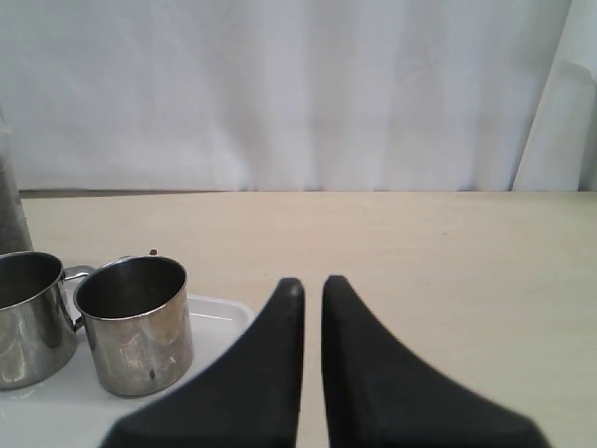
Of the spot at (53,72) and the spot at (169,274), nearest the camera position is the spot at (169,274).
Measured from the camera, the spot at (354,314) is 9.4 cm away.
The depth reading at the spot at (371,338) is 8.4 cm.
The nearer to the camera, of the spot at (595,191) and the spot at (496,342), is the spot at (496,342).
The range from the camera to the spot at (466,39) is 62.2 cm.
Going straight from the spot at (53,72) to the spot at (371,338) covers 69.1 cm.
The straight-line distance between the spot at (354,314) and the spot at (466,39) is 62.1 cm.
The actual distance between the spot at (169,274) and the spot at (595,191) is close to 67.4 cm.
